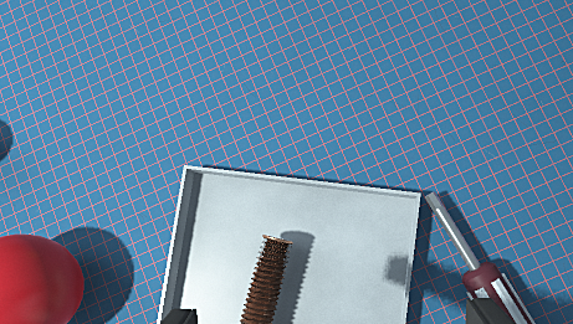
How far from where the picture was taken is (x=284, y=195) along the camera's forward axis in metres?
0.286

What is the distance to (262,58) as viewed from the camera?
12.34 inches

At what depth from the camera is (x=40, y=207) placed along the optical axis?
32.2cm

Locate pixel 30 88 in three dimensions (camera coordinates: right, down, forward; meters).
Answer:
(-0.180, -0.050, 0.344)

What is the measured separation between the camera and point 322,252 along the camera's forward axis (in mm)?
273

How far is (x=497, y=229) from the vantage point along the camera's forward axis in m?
0.257

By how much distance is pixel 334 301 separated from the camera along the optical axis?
265 millimetres

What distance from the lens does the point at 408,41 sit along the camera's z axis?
0.969 ft

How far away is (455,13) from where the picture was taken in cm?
29.3
